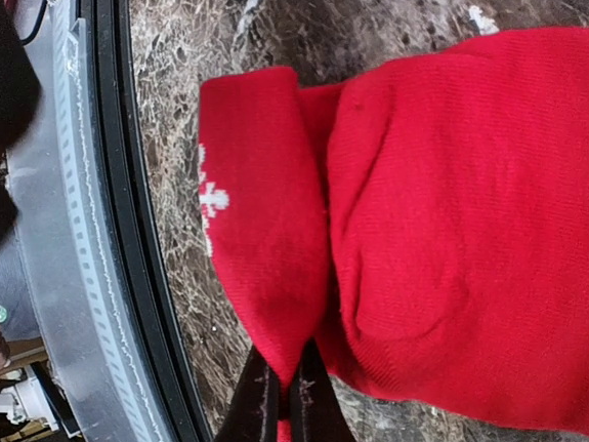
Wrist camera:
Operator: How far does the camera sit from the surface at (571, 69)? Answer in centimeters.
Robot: Approximately 4.5 cm.
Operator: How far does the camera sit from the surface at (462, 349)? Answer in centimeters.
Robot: Approximately 6.3 cm.
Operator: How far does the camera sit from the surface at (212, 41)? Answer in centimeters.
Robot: Approximately 10.6 cm.
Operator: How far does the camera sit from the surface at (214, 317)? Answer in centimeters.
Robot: Approximately 13.1 cm.
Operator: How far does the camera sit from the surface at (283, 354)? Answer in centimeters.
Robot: Approximately 7.0 cm.
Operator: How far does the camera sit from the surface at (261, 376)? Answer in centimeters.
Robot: Approximately 6.0 cm.
